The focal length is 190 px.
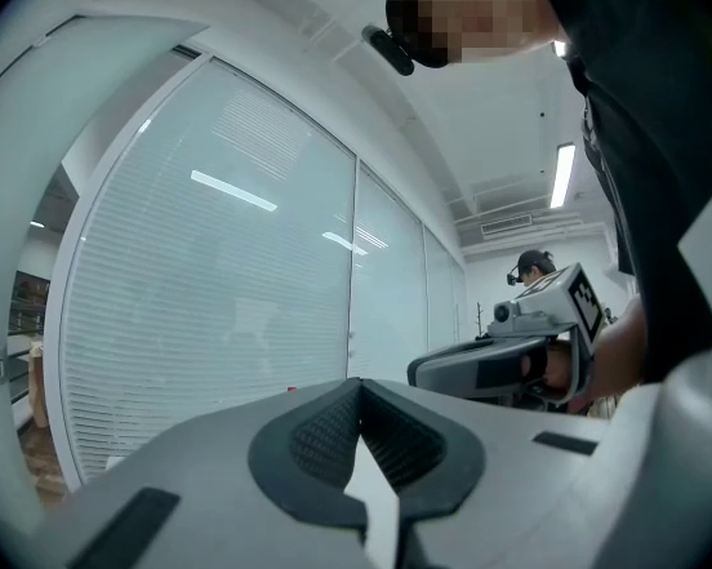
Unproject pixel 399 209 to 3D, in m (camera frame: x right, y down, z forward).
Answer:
(0.388, -0.676, 1.663)

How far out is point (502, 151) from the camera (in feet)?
6.313

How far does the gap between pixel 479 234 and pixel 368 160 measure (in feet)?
10.151

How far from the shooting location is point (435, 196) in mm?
2636

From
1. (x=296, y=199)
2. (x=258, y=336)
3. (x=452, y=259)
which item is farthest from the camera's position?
(x=452, y=259)

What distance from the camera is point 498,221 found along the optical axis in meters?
2.881

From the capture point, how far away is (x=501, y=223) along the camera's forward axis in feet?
9.450

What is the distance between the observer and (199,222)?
0.550 m

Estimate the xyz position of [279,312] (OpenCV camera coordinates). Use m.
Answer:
(-0.307, 0.114, 0.748)

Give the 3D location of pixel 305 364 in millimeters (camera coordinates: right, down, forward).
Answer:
(-222, 349, 799)

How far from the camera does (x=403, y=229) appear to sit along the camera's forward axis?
1665 millimetres

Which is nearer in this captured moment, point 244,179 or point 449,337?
point 244,179

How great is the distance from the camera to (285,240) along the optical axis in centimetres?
80.4

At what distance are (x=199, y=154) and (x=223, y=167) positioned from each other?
0.362 ft

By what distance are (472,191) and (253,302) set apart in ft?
11.306

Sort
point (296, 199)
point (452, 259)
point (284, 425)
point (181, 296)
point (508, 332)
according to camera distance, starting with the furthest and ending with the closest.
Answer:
point (452, 259) > point (296, 199) > point (181, 296) > point (508, 332) > point (284, 425)

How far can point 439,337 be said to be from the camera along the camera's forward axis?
2.065m

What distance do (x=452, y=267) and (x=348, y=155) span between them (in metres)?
2.316

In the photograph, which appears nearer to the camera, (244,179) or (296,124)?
(244,179)

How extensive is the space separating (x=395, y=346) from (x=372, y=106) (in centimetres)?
231.9

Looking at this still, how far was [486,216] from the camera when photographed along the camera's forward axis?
312.5cm

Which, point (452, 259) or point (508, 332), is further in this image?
point (452, 259)

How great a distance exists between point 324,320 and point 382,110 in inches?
93.02
